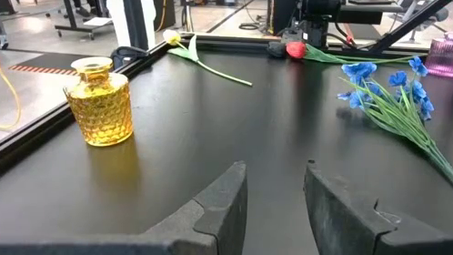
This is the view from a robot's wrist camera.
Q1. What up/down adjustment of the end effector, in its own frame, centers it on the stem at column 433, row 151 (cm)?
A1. 10.3 centimetres down

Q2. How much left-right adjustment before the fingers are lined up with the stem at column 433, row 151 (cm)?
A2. 21.7 centimetres to the right

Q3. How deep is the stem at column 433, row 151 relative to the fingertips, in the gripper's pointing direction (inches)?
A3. about 9.3 inches

